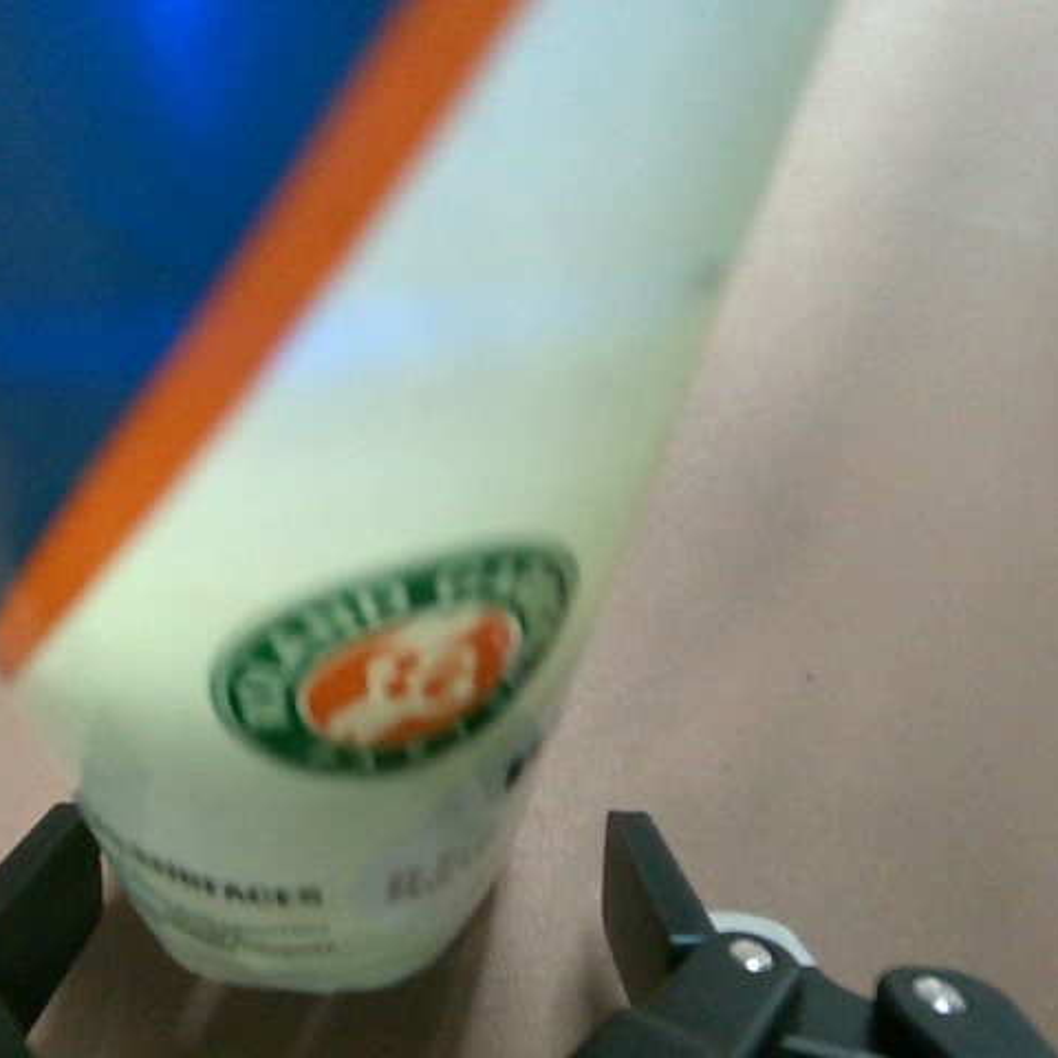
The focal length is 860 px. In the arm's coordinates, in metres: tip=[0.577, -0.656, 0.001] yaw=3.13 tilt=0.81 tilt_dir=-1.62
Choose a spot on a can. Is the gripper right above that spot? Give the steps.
Can: at (355, 441)
Going straight down, the gripper lands at: (354, 861)
Gap right in the image ≈ 0.003 m
Gap up in the image ≈ -0.015 m (measured in the arm's xy plane; from this camera angle, the point appears above the landing spot)
Image right, in the arm's axes = (cos(yaw), sin(yaw)) = (cos(3.13), sin(3.13)) = (-1.000, 0.012)
Image up, in the arm's axes = (-sin(yaw), cos(yaw)) = (-0.012, -1.000)
Move = gap right · image right + gap up · image up = 0.003 · (-1.000, 0.012) + (-0.015) · (-0.012, -1.000) = (-0.003, 0.015) m
New position = tip + move = (0.577, -0.656) + (-0.003, 0.015) = (0.574, -0.641) m
Length of the move = √((-0.003)² + 0.015²) = 0.015 m
Lined up (within 0.02 m)? 0.015 < 0.02, so yes
